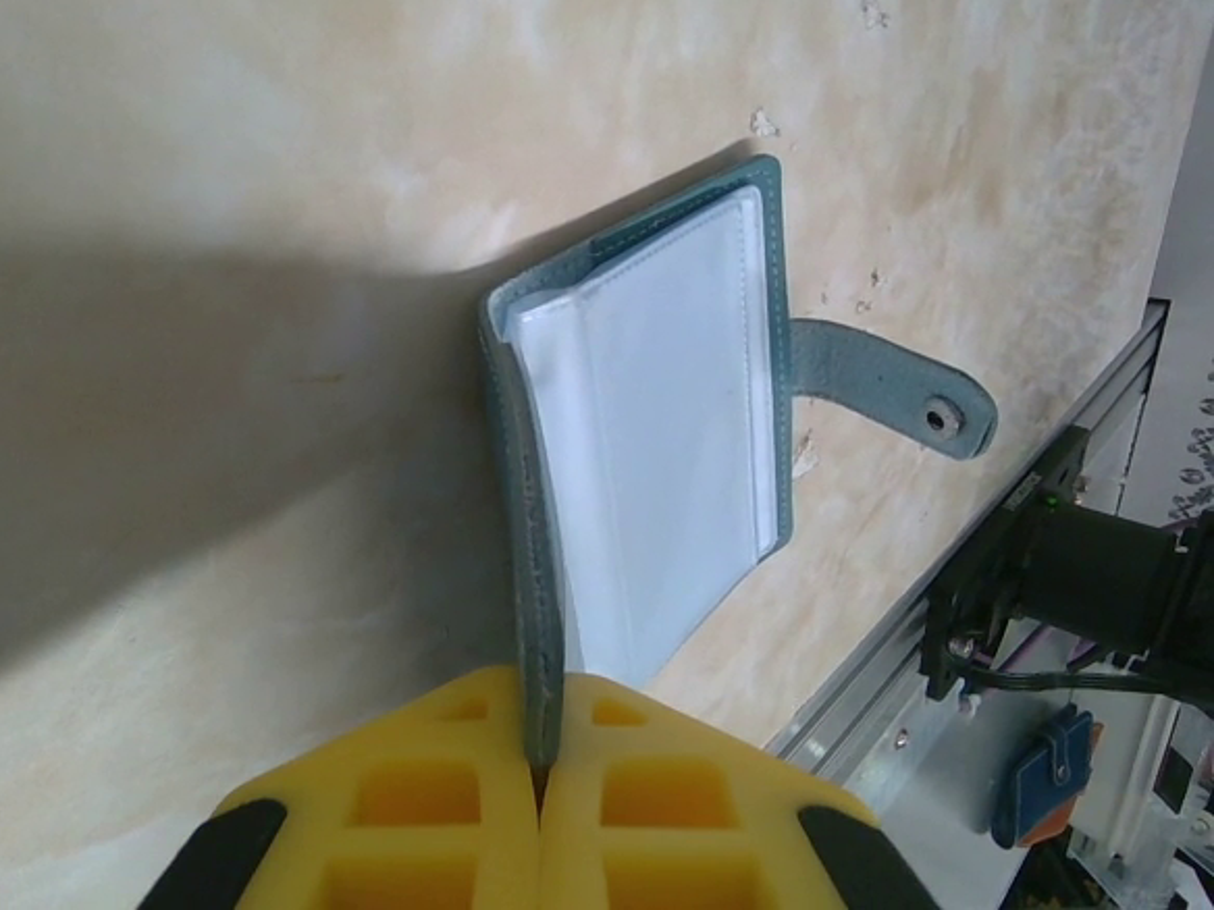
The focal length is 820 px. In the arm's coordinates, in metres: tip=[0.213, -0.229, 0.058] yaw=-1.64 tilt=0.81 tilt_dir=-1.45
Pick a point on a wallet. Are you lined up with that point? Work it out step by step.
Wallet: pixel (647, 358)
Spot straight below the gripper: (323, 576)
Gap right in the image: about 0.061 m
Gap up in the image: about 0.025 m
Image right, in the arm's axes = (cos(yaw), sin(yaw)) = (cos(-1.64), sin(-1.64)) = (-0.069, -0.998)
Image up, in the arm's axes = (-sin(yaw), cos(yaw)) = (0.998, -0.069)
Move = gap right * image right + gap up * image up = 0.061 * (-0.069, -0.998) + 0.025 * (0.998, -0.069) = (0.021, -0.063) m
Target = tip + move = (0.213, -0.229) + (0.021, -0.063) = (0.234, -0.292) m
Distance to move = sqrt(0.021^2 + (-0.063)^2) = 0.066 m
Lined up (within 0.02 m)? 0.066 >= 0.02, so no
